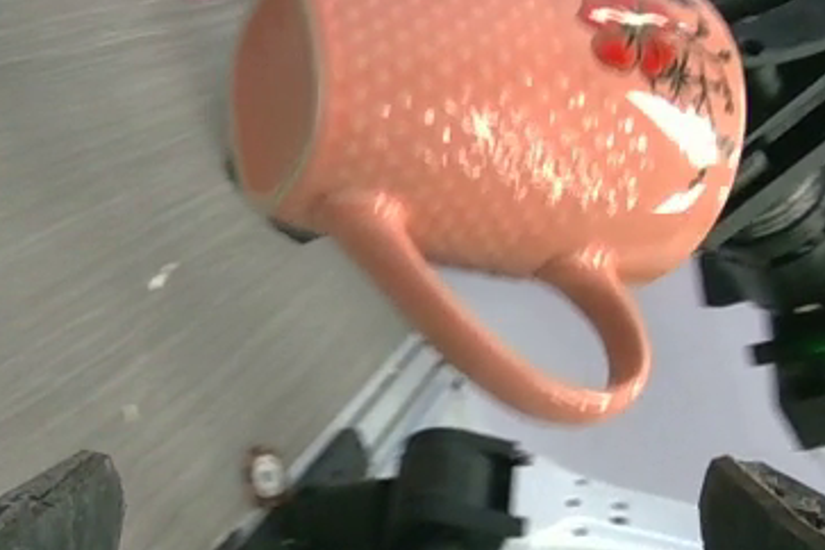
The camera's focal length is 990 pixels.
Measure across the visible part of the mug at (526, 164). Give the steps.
Actual span: about 11.4 cm
Endpoints: (241, 37), (700, 242)
Span in the image = sqrt((700 - 241)^2 + (242 - 37)^2) = 503 px
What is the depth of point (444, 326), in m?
0.207
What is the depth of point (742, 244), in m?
0.359
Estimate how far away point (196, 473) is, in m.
0.571
